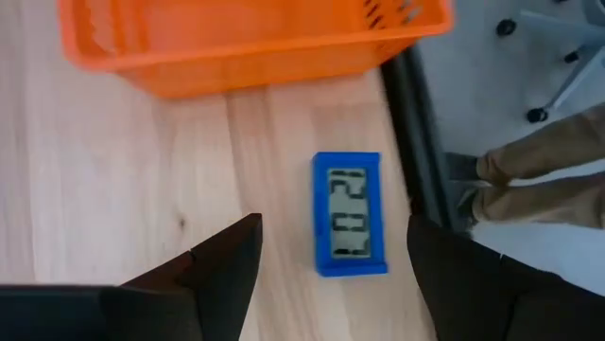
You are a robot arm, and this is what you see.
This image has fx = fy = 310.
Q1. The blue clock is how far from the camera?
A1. Approximately 16.4cm.

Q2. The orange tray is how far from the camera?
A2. Approximately 12.2cm.

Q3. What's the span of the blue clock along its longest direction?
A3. Approximately 6.5cm.

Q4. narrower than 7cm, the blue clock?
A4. Yes.

